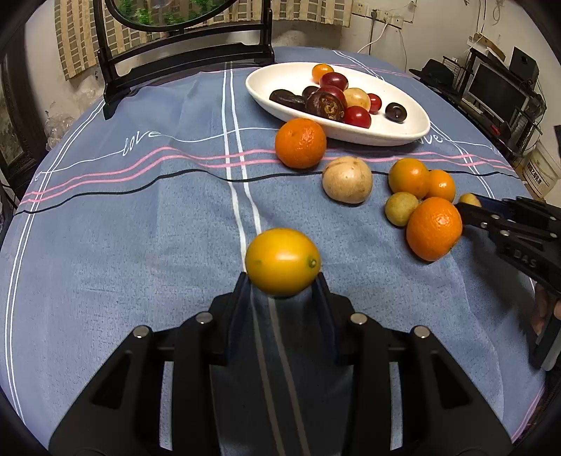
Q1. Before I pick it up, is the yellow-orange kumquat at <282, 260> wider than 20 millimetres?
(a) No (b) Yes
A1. b

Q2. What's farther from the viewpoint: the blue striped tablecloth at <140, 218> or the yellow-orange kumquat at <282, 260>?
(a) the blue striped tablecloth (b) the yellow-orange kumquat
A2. a

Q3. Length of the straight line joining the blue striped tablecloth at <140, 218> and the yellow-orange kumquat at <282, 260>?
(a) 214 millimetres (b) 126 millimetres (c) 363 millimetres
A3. b

